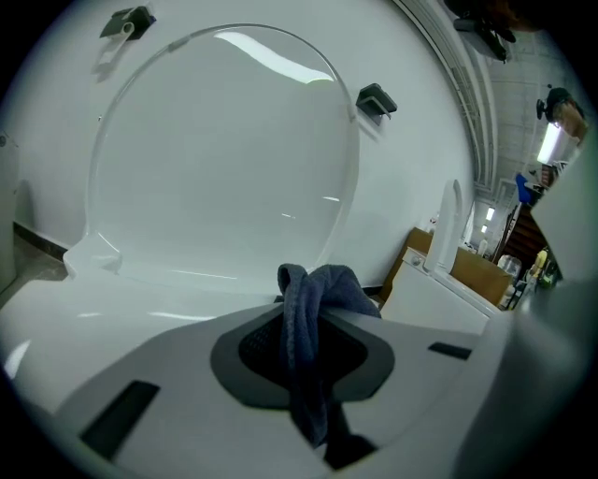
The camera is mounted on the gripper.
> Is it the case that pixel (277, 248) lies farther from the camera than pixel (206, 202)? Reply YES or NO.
YES
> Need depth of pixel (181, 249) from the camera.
12.7 centimetres
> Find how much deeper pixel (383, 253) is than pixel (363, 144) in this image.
35.8 centimetres
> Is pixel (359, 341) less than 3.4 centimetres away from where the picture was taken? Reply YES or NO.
NO
